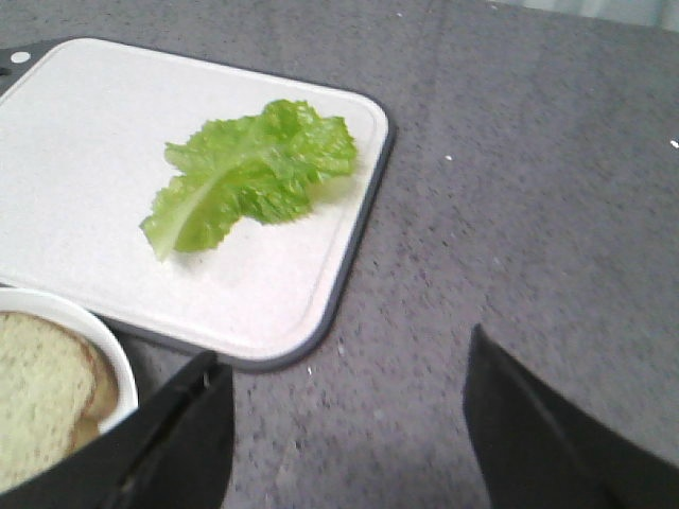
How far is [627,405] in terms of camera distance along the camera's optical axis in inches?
11.28

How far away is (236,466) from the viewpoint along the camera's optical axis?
26.3cm

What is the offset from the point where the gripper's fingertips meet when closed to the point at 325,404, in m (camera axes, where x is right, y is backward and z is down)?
(-0.009, -0.166, 0.056)

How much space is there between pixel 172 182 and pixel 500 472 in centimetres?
30.2

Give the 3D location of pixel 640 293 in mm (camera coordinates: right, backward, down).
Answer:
(190, -330, 32)

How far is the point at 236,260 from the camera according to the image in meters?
0.331

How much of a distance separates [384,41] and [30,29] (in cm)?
32.9

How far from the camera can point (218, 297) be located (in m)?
0.314

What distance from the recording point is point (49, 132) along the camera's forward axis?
397 mm

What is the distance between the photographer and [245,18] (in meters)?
0.509

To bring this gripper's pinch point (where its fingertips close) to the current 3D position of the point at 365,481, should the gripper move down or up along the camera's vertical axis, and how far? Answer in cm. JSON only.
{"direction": "down", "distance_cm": 8.7}

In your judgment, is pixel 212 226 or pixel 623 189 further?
pixel 623 189

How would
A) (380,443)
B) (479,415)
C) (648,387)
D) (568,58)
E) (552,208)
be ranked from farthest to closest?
(568,58)
(552,208)
(648,387)
(380,443)
(479,415)

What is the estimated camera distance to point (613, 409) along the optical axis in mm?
285

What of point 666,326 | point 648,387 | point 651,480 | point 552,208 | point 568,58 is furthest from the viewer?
point 568,58

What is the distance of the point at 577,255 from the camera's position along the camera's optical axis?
34.7cm

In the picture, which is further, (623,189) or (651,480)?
(623,189)

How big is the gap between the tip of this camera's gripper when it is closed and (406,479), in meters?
0.171

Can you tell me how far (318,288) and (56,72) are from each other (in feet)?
1.000

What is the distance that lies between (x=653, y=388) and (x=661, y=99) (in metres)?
0.275

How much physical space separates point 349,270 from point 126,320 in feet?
0.446

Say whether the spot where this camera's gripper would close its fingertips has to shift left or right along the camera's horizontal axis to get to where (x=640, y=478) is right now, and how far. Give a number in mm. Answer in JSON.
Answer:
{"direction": "right", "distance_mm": 34}

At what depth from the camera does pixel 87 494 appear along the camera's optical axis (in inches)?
2.55

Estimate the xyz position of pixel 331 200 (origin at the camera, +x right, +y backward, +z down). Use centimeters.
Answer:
(-0.3, -36.3, -2.9)

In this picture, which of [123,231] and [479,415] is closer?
[479,415]

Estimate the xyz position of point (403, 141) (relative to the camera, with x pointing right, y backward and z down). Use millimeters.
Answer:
(53, -410, -79)

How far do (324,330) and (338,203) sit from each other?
9.9cm
